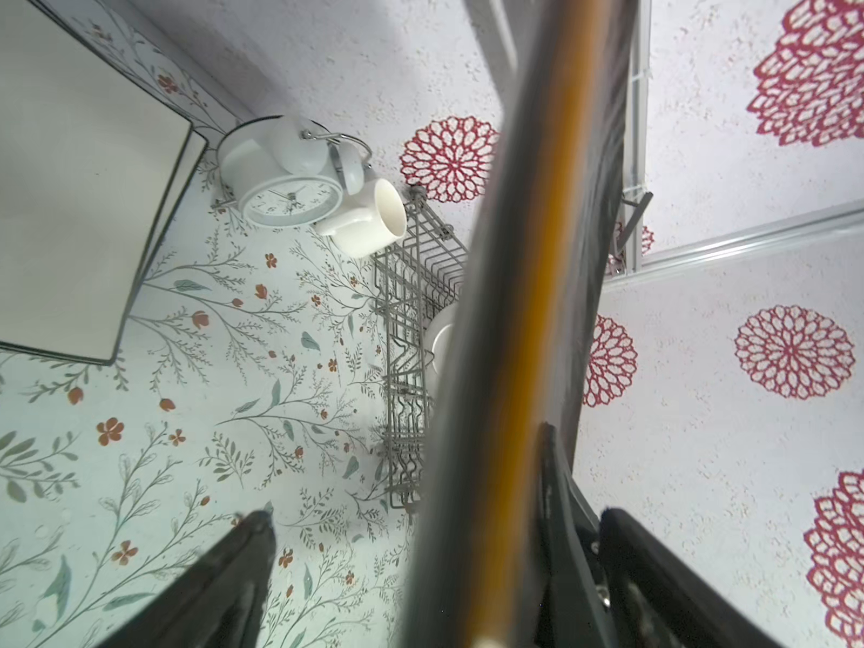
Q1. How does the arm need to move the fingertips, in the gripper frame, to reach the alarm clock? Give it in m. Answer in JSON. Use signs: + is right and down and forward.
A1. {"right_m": -0.132, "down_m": -0.057, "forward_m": 0.265}

